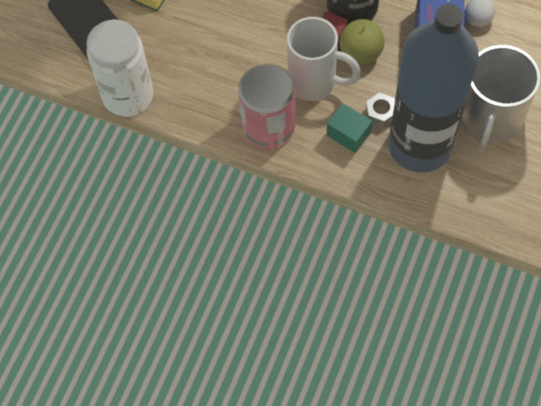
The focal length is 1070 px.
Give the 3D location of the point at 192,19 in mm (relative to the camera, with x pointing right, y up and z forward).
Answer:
(-115, 268, 1569)

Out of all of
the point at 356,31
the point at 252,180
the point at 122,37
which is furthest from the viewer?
the point at 252,180

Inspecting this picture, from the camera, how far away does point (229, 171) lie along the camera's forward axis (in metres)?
2.447

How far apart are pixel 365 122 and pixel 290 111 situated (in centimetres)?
11.0

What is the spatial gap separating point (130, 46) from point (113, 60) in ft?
0.095

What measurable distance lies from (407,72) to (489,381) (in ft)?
3.740

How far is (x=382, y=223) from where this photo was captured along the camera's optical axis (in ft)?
7.826

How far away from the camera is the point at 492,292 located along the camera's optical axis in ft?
7.594

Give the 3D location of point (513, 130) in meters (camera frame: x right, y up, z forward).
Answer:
(0.326, 0.098, 1.451)

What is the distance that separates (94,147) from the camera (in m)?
2.480

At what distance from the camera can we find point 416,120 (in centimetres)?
133.6

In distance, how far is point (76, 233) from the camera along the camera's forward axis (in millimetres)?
2393

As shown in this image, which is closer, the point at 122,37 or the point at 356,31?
the point at 122,37

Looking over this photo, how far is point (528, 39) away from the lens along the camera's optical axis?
1.541 meters

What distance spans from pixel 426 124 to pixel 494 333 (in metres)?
1.050

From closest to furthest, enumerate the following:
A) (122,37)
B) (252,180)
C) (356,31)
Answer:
1. (122,37)
2. (356,31)
3. (252,180)

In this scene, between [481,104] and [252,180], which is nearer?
[481,104]

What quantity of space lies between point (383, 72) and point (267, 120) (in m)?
0.220

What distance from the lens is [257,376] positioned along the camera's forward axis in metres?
2.251

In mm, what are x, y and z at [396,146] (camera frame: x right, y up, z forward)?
(167, 75, 1433)

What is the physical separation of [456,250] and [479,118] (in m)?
0.961

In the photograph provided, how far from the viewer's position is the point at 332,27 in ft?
4.685
